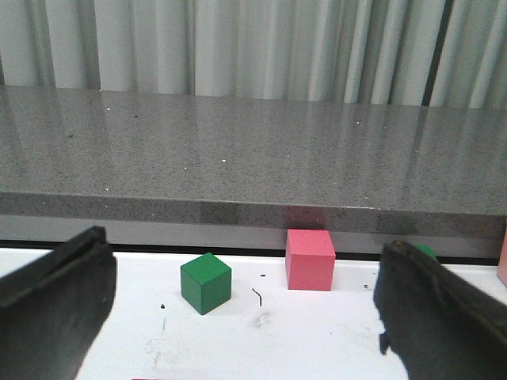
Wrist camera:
* **estimated width of the green cube seen at (207, 276) (cm):** 7.4
* **the green cube seen at (207, 276) observed depth (cm):** 47.9
* **the pink cube seen at (310, 255) camera depth (cm):** 50.9
